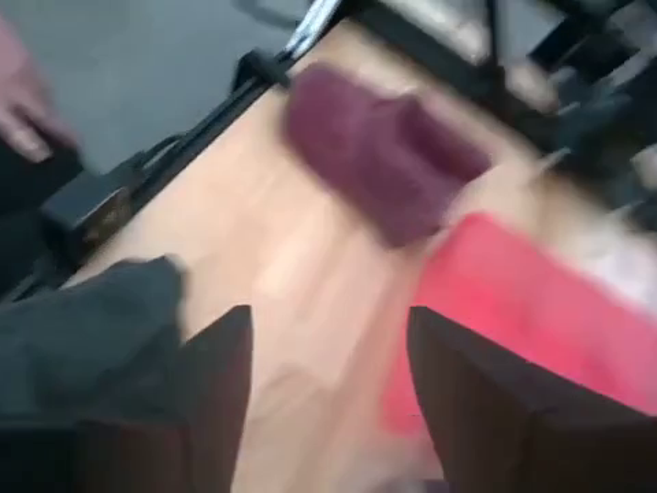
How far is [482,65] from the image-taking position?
1.829ft

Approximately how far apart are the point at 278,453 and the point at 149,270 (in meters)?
0.145

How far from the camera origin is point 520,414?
0.064 metres

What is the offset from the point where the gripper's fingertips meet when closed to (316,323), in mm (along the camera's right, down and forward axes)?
(-11, 41, 234)

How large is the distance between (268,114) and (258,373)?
9.92 inches

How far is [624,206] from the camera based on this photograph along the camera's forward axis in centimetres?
56.9

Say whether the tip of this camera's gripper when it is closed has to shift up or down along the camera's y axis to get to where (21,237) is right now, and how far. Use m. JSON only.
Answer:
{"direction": "up", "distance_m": 0.026}

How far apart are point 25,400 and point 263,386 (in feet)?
0.485

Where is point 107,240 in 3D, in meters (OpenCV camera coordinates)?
(-0.155, -0.004, 0.297)

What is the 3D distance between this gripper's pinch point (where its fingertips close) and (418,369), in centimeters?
2.2

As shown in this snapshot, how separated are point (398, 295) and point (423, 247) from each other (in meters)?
0.064

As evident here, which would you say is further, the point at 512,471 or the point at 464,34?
the point at 464,34

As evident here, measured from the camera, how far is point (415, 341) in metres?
0.101

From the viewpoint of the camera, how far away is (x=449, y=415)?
8.5 cm

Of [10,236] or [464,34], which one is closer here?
[10,236]

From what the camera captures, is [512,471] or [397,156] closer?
[512,471]

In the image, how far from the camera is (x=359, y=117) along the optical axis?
16.13 inches

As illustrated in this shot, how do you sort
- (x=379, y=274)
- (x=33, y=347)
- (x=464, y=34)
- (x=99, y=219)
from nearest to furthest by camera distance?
(x=33, y=347), (x=99, y=219), (x=379, y=274), (x=464, y=34)

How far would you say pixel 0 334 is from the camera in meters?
0.207

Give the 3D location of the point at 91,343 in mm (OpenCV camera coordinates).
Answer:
(-126, 51, 223)

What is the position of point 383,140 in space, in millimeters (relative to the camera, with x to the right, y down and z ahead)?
(48, -94, 400)

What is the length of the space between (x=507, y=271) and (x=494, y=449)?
14.31 inches

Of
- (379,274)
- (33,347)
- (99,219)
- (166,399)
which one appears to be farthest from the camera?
(379,274)

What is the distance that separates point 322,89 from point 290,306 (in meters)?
0.208

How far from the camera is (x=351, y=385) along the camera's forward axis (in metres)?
0.330

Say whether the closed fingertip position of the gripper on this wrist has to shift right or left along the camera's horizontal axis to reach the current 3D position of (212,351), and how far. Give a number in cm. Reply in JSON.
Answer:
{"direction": "left", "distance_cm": 2.2}

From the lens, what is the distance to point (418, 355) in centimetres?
9.8
